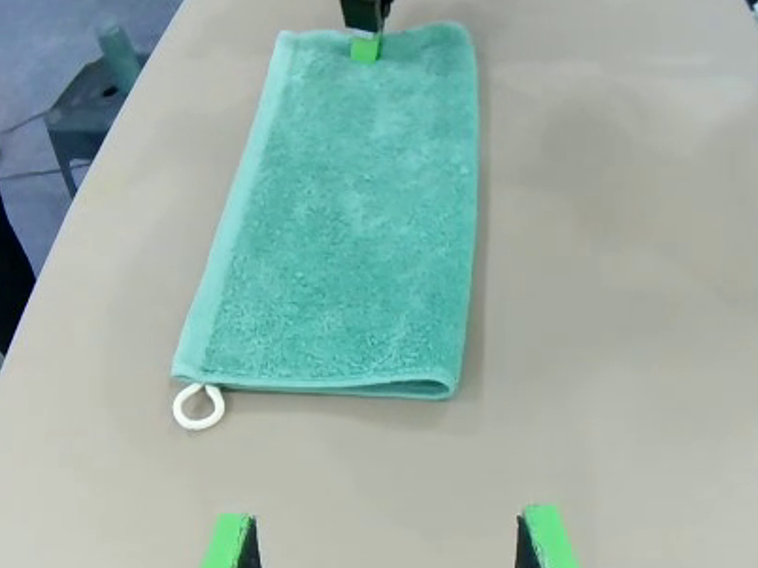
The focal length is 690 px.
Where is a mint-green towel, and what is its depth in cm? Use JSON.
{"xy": [334, 291], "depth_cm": 42.2}
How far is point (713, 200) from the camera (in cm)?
44.6
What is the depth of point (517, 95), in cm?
51.3
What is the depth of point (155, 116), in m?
0.538
